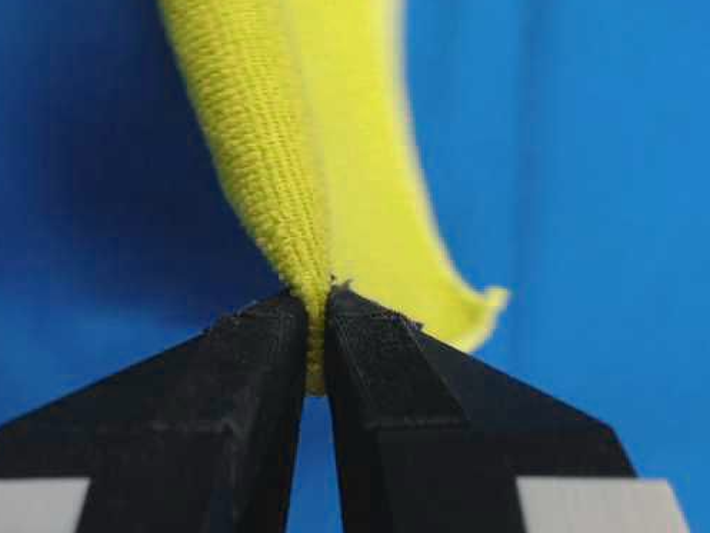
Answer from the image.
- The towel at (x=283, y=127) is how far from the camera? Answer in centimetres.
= 16.0
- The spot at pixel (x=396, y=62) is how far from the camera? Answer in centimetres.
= 28.4
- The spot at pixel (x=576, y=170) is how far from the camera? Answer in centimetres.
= 29.0
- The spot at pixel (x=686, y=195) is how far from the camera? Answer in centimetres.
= 29.4
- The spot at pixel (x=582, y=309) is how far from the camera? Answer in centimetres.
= 28.3
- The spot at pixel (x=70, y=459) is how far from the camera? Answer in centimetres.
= 8.6
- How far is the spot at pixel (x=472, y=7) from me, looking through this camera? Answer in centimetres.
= 29.3
